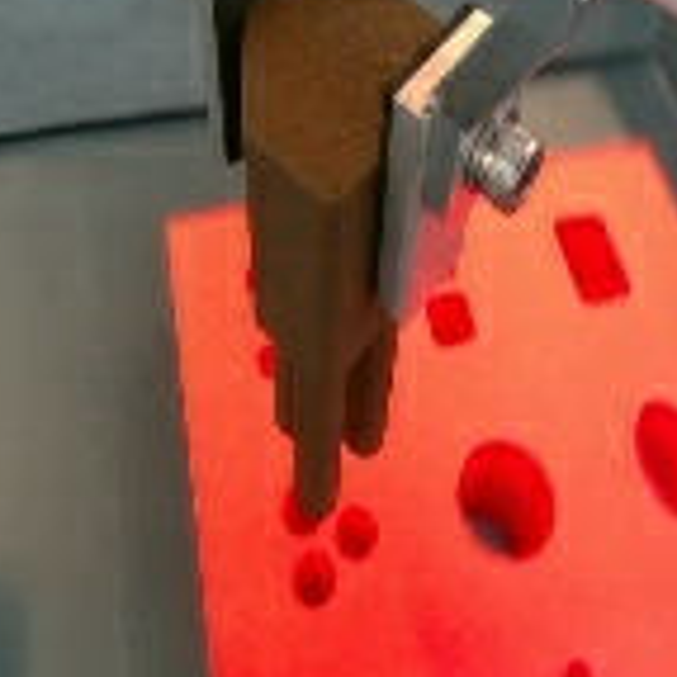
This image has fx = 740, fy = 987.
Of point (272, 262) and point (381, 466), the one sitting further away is point (381, 466).
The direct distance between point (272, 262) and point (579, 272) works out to 246 mm.
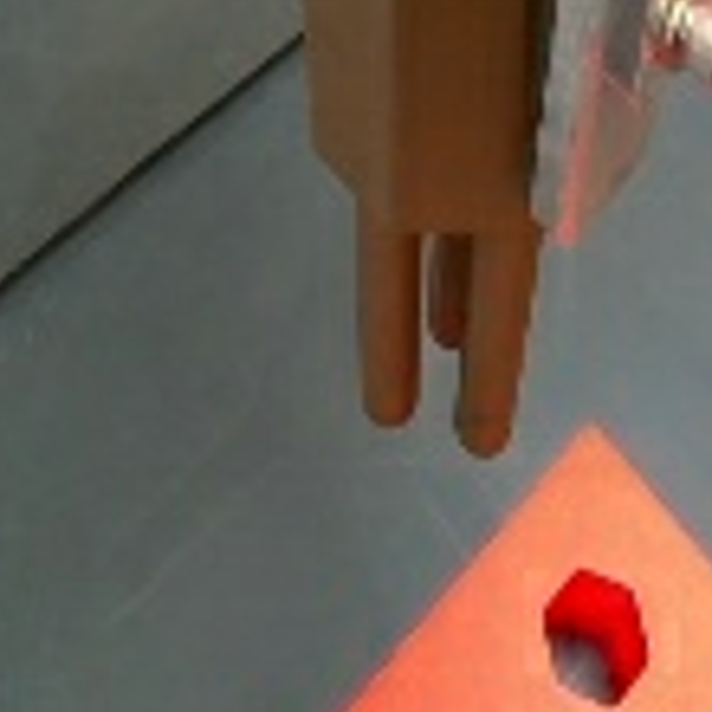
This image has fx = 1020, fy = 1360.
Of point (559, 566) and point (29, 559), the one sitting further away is point (29, 559).
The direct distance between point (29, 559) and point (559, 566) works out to 201 mm.
